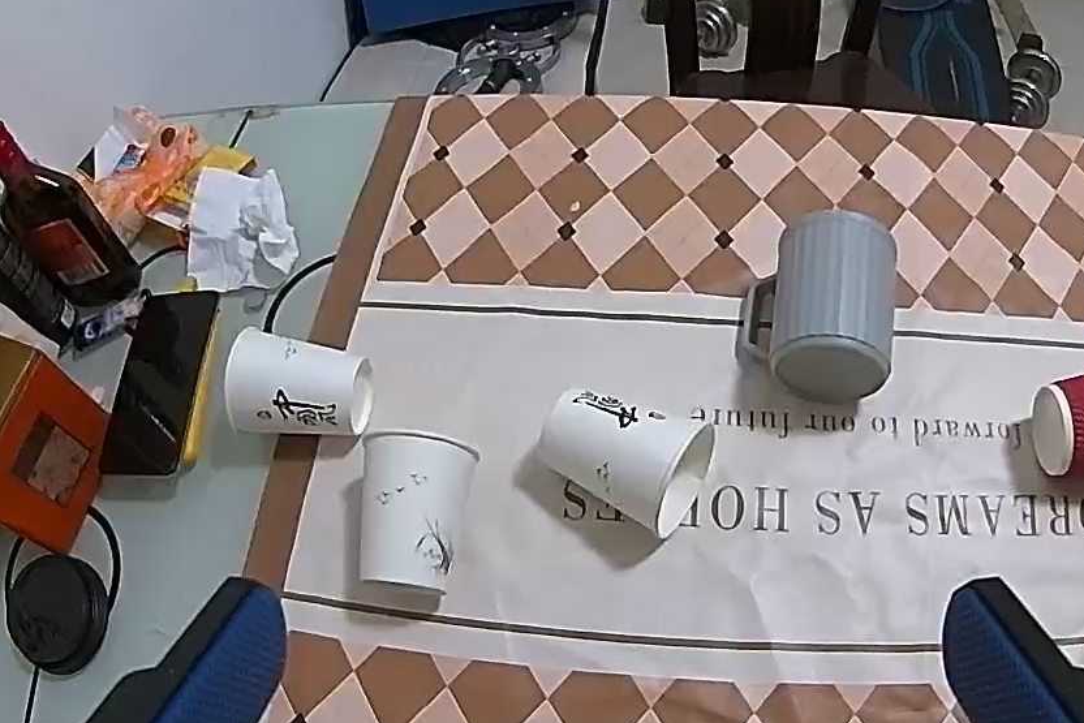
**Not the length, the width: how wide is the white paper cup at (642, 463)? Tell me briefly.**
I'd say 0.059 metres.

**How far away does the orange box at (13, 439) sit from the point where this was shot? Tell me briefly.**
The camera is 0.420 metres from the orange box at (13, 439).

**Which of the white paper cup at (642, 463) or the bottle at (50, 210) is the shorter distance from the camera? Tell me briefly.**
Closer: the white paper cup

